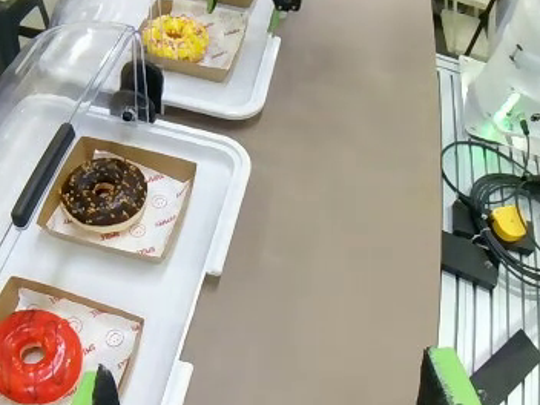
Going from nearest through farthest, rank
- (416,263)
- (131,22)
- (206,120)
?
(131,22), (416,263), (206,120)

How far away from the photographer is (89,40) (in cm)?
50.3

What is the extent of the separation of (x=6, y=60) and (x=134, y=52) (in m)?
1.292

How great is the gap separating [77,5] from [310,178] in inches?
13.50

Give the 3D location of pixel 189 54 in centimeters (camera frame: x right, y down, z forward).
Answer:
(-10.8, -20.2, 73.5)

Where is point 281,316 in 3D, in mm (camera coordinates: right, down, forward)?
(13, 118, 565)

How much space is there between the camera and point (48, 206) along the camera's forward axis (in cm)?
55.6

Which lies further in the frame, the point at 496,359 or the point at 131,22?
the point at 496,359

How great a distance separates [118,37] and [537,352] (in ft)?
2.297

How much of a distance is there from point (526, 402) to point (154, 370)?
21.26 inches

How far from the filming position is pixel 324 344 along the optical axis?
21.88 inches

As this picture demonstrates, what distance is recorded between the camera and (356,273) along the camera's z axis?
611mm

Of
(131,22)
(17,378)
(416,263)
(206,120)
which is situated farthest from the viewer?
(206,120)

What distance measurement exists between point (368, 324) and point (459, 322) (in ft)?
0.859

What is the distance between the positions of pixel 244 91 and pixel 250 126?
0.058 metres

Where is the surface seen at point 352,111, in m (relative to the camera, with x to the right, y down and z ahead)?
(0.115, -0.126, 0.760)

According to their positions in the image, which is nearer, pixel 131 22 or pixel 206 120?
pixel 131 22

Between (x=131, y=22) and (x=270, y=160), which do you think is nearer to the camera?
(x=131, y=22)

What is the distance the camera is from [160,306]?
0.539 m

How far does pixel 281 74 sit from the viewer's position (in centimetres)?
77.6

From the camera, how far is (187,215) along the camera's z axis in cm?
60.4

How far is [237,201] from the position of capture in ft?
1.995

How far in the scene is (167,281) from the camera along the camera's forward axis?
55.5 cm
